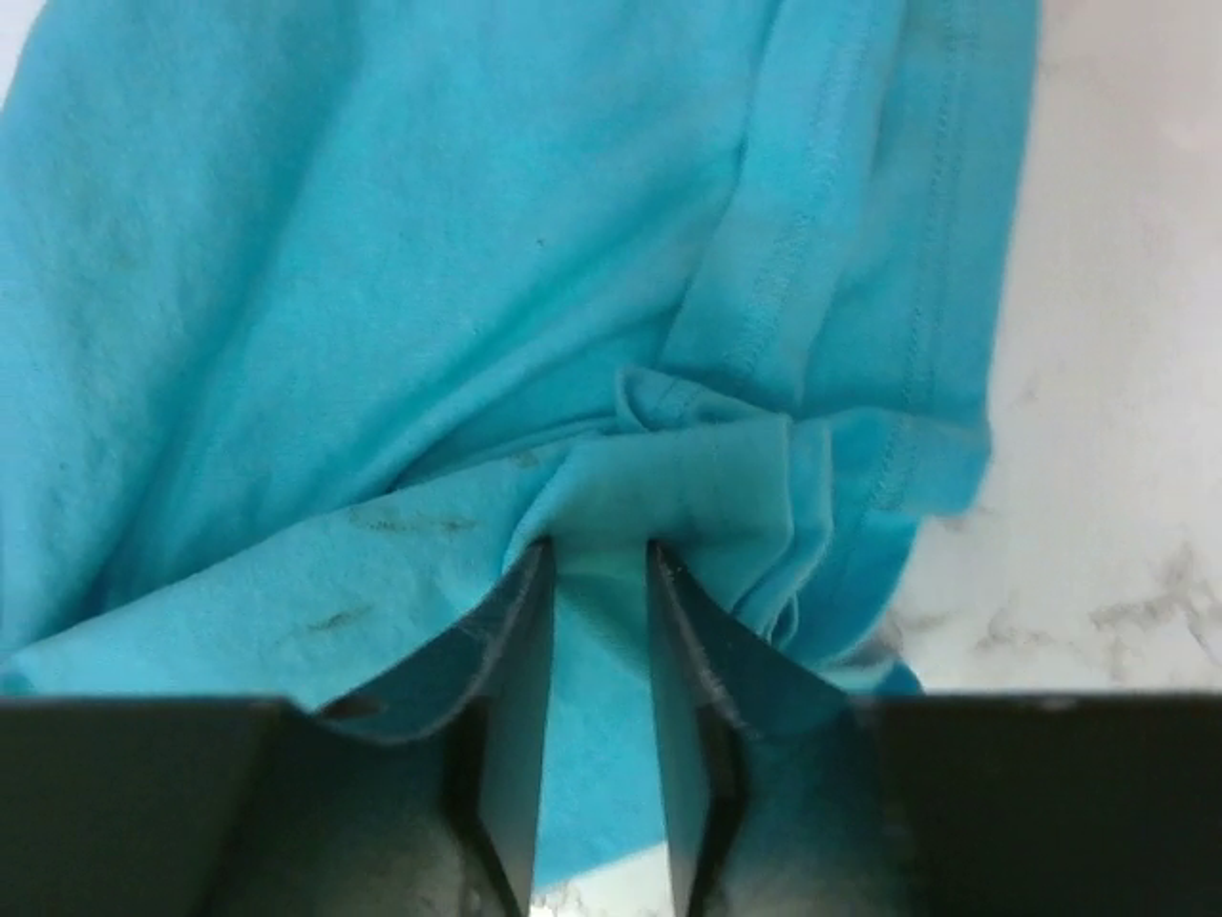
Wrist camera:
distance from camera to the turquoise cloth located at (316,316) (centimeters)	15.3
